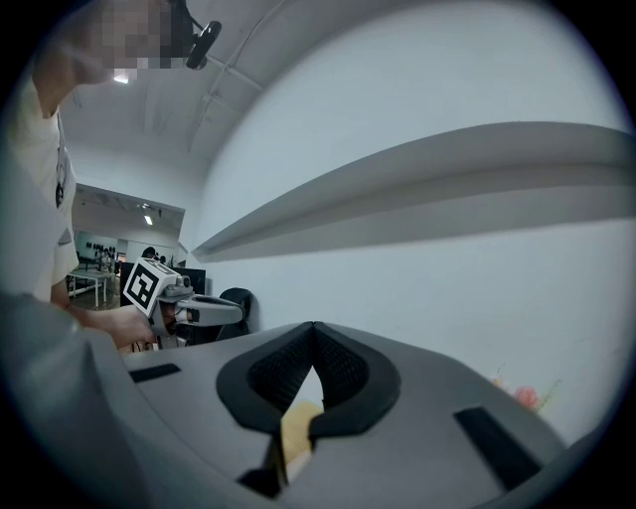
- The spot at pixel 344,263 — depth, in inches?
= 18.1
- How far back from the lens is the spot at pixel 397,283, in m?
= 0.351
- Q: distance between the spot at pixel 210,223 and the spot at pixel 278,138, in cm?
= 95.4
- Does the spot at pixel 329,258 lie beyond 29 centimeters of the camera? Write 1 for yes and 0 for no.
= 1
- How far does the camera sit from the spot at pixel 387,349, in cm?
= 6.7
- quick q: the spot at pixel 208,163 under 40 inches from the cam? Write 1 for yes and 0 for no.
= 0
